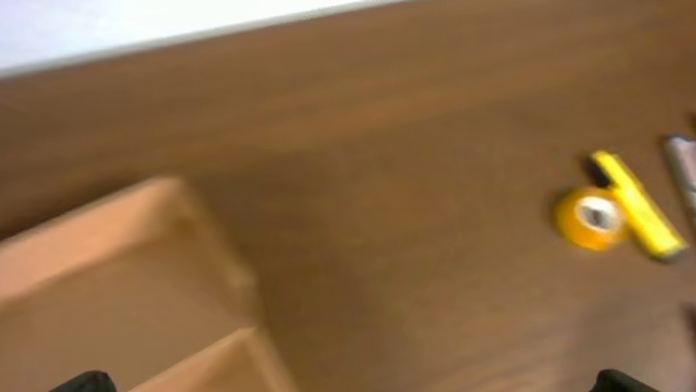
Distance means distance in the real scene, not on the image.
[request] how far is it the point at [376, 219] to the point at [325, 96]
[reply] About 0.134 m.
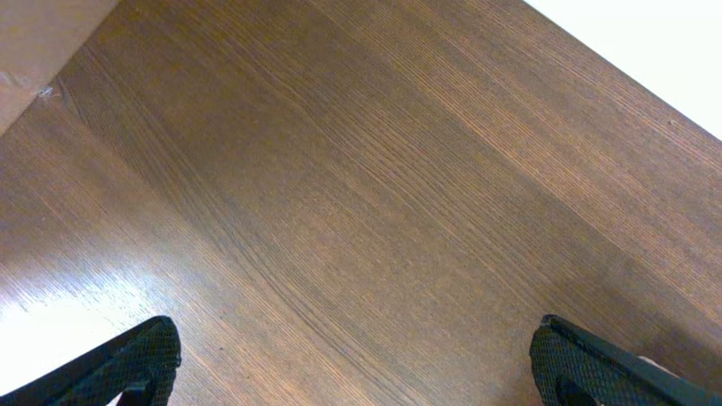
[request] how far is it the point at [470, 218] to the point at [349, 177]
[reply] About 0.135 m.
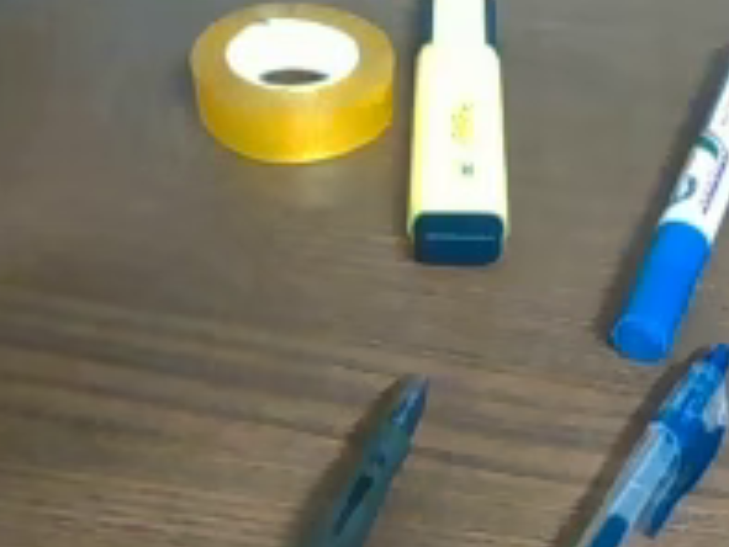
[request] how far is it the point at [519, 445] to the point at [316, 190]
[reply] About 0.100 m.
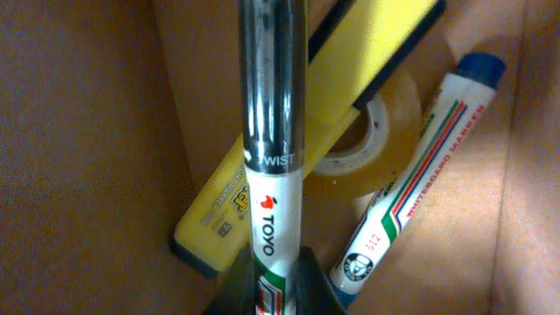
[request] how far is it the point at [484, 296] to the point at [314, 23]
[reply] About 0.141 m.
